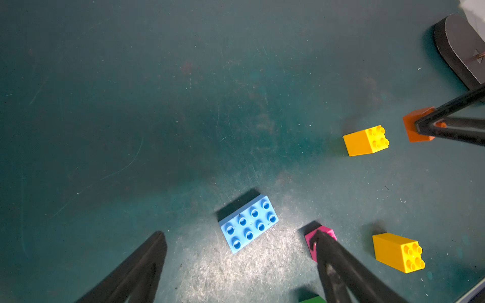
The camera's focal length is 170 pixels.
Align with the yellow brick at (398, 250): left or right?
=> right
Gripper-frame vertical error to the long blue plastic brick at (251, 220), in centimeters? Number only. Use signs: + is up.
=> -6.4
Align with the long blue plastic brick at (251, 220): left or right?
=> right
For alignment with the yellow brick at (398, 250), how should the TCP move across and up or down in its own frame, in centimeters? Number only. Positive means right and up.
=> 20.4, -12.2
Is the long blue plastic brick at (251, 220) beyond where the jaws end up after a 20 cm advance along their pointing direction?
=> no
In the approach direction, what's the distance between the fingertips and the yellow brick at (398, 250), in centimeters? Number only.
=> 7.7
